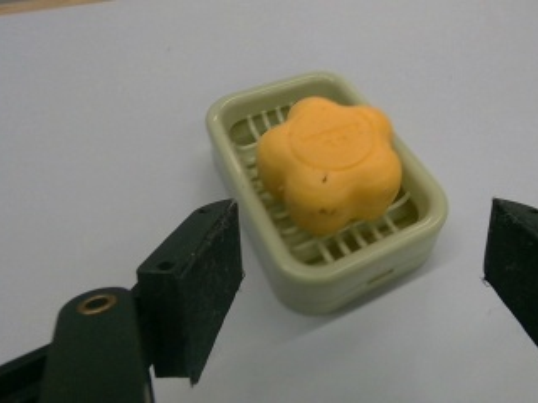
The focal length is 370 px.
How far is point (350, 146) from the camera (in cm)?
15.2
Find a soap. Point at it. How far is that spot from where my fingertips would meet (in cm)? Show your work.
Where the fingertips would meet: pixel (355, 225), depth ≈ 11.4 cm
Soap: pixel (330, 160), depth ≈ 14.8 cm
Ahead = object depth − fingertip depth = 14.8 − 11.4 = 3.4 cm
Right of the fingertips ≈ -0.7 cm
Down from the fingertips ≈ -2.4 cm
Straight-line distance = √(ahead² + right² + down²) = √(3.4² + (-0.7)² + (-2.4)²) = 4.2 cm
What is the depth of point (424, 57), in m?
0.29
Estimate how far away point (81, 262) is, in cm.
17.3
